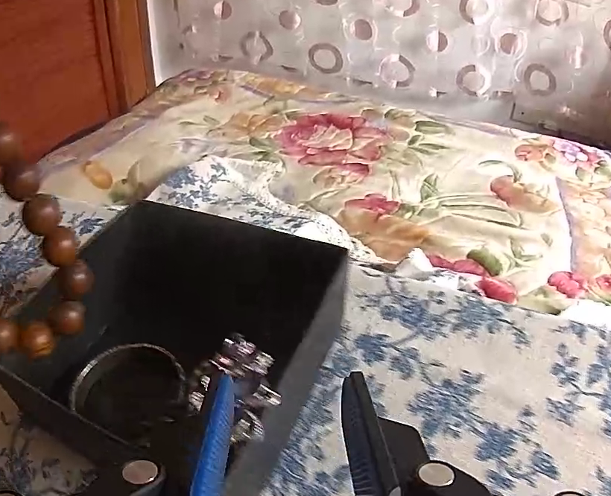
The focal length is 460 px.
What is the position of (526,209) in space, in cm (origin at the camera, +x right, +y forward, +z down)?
(46.0, 87.8, -8.4)

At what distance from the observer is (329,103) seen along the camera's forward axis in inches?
49.82

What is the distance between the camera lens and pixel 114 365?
0.715ft

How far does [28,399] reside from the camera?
0.528 ft

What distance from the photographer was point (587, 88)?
158.7 cm

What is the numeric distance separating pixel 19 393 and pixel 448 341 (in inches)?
8.66

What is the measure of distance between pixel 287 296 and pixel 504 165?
0.952m

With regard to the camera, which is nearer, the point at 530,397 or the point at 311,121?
the point at 530,397

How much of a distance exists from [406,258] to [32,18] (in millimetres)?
1012

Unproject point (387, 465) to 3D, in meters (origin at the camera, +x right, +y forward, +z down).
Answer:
(0.016, 0.080, 0.041)

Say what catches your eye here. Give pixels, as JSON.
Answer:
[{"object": "purple jewelled hair comb", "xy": [241, 368]}, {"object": "black box", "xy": [291, 358]}]

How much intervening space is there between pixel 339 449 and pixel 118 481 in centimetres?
14.2

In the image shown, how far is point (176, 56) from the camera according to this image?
212.4 centimetres

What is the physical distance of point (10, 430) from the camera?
18.8 cm

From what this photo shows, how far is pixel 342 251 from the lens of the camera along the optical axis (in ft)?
0.697

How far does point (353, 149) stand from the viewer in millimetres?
1061

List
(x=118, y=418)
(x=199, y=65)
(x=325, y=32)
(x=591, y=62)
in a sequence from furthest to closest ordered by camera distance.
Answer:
(x=199, y=65)
(x=325, y=32)
(x=591, y=62)
(x=118, y=418)

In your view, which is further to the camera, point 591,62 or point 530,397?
point 591,62
